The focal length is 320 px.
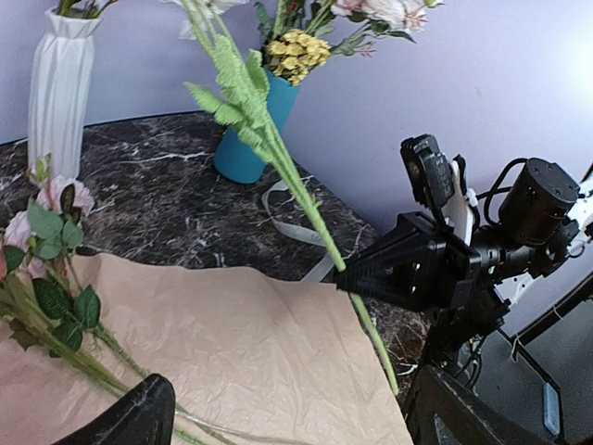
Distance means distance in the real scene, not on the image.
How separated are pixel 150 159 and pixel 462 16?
2.313 ft

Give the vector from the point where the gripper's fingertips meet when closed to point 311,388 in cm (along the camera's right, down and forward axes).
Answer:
(2.6, 14.7, 25.8)

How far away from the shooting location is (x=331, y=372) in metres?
0.38

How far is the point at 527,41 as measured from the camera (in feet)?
1.50

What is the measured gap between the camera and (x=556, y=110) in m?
0.47

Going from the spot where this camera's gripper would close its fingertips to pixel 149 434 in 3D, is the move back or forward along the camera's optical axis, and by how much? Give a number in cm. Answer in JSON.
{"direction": "back", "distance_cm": 1.8}

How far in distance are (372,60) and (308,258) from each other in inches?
19.13

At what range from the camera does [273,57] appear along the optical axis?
1.447ft

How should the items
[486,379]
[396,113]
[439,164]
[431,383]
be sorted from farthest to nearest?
[396,113], [486,379], [439,164], [431,383]

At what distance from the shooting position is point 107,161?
1.504 ft

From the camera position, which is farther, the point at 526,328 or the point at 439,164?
the point at 526,328

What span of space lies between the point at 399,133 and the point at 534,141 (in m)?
0.31

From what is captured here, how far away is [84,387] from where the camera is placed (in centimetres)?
23.1

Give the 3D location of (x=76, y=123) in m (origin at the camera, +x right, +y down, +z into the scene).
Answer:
(-0.268, -0.126, 0.326)

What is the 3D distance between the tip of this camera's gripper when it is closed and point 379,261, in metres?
0.16

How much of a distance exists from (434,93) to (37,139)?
0.73 metres

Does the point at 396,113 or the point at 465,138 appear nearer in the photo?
the point at 465,138

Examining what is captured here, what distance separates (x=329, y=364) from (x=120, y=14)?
2.069ft

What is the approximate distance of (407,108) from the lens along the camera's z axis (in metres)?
0.66

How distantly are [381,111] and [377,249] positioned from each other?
21.52 inches

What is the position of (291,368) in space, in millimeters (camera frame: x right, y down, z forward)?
(3, 176, 360)

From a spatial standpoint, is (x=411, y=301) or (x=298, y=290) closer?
(x=411, y=301)

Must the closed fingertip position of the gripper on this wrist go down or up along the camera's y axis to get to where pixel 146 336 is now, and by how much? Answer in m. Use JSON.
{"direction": "down", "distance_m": 0.067}

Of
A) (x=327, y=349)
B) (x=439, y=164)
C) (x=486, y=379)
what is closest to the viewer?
(x=439, y=164)

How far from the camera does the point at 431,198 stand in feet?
0.72

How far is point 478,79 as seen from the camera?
54.8cm

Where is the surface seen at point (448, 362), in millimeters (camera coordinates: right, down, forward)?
(289, 251, 487)
